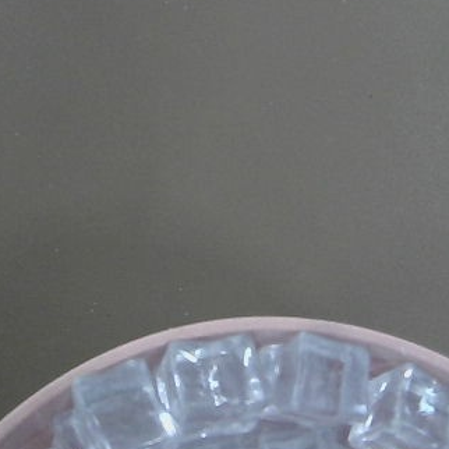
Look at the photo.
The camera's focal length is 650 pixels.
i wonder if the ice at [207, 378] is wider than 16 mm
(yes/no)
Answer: yes
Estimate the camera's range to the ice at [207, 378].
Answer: 6.7 in
